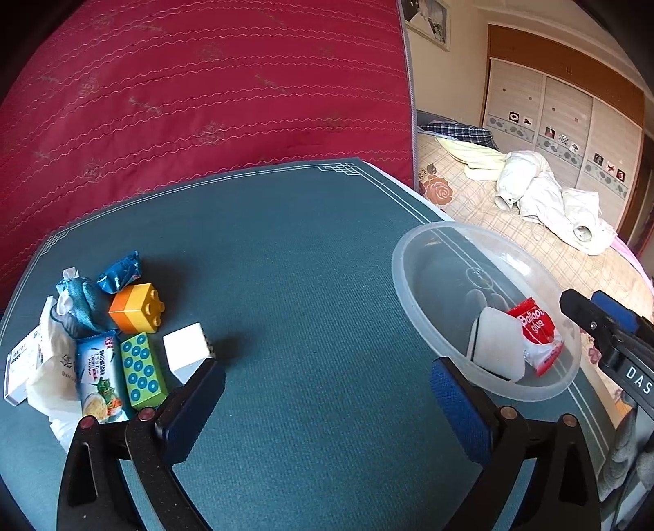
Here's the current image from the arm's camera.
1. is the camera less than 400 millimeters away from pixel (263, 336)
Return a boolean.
True
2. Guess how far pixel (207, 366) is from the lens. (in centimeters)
9.6 centimeters
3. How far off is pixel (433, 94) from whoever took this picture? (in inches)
66.9 inches
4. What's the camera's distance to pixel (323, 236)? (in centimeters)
29.1 centimeters
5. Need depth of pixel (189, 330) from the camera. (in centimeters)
15.3 centimeters
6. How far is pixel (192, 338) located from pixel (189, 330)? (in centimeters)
0.7 centimeters
